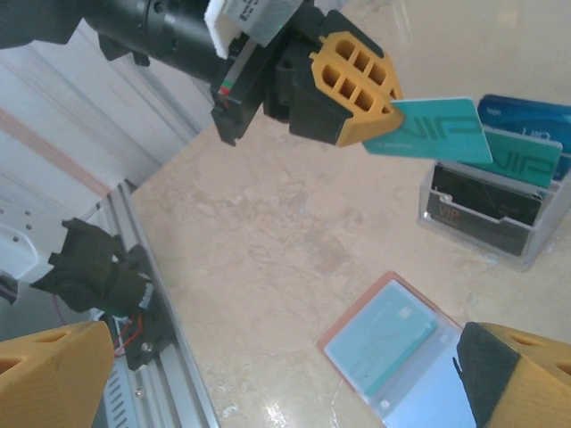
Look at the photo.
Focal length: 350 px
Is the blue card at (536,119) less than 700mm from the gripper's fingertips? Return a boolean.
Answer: True
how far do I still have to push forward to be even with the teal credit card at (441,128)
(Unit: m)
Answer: That'd be 0.133m.
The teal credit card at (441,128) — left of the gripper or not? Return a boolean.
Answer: False
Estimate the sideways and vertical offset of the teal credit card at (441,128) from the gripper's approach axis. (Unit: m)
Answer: Shift 0.088m to the right and 0.025m up.
